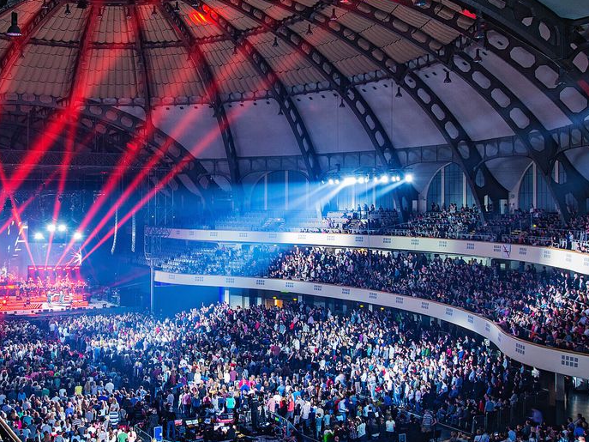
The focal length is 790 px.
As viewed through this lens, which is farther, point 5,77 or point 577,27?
point 5,77

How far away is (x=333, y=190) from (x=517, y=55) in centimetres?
2026

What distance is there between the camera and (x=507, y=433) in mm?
22014

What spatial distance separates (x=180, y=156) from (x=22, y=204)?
35.3 feet

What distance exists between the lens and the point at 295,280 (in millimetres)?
42917

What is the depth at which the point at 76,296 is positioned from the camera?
2003 inches

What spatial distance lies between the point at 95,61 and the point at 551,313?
2480cm

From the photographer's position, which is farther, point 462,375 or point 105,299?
point 105,299

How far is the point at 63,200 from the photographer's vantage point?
51649mm

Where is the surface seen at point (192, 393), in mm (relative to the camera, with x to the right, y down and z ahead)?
(-3289, 5530, 25314)

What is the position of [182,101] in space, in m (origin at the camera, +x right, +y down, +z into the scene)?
(-6.22, -6.60, 43.10)

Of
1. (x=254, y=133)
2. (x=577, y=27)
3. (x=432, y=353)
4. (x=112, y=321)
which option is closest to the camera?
(x=577, y=27)

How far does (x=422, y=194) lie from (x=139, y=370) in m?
20.3

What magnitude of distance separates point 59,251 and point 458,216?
28366 mm

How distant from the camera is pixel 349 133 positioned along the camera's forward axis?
4248 cm

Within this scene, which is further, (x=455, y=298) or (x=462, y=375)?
(x=455, y=298)

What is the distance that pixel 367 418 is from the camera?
23914mm

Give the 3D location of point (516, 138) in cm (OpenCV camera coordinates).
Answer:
(927, -348, 3410)

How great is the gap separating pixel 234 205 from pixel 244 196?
2.84 feet

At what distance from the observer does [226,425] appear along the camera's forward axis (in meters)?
23.2

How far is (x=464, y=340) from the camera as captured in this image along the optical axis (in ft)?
114

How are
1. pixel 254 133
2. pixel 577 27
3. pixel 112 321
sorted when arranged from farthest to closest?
pixel 254 133 → pixel 112 321 → pixel 577 27

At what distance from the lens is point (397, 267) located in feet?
128
